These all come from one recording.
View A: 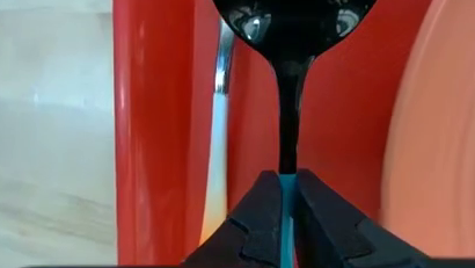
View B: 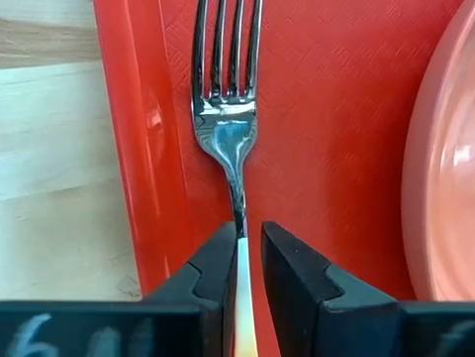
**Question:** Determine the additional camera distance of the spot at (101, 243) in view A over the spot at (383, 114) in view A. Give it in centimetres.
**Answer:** Around 7.0 cm deeper.

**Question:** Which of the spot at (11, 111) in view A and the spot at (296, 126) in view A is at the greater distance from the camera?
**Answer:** The spot at (11, 111) in view A, it's more distant.

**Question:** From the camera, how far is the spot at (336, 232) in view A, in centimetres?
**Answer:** 6.9 cm.

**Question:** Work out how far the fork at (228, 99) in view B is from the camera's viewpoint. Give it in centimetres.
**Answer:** I'd estimate 12.6 cm.

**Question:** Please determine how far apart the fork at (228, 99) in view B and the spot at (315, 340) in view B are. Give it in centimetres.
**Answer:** Straight line: 9.1 cm.

